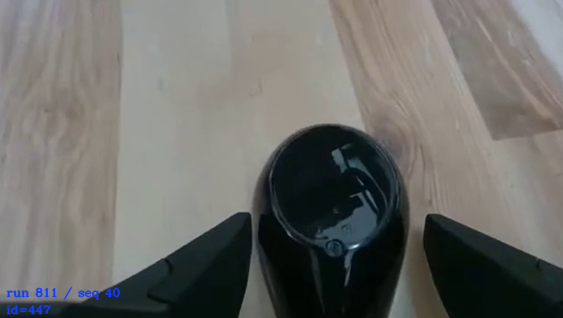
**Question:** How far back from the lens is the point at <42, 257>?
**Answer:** Maybe 12 centimeters.

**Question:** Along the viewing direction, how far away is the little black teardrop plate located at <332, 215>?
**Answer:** About 10 centimeters from the camera.

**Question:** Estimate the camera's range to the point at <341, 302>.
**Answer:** I'd estimate 9 centimeters.

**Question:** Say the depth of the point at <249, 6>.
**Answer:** It's about 16 centimeters away.

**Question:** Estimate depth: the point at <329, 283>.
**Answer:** Roughly 9 centimeters.

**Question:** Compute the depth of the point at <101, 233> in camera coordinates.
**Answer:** I'd estimate 12 centimeters.

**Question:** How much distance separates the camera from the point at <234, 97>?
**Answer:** Estimated at 14 centimeters.

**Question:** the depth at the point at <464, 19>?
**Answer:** Depth: 15 centimeters.

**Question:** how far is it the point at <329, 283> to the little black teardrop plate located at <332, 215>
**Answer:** 2 centimeters or so.

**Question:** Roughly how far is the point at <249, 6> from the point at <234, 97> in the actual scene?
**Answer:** Straight line: 5 centimeters.

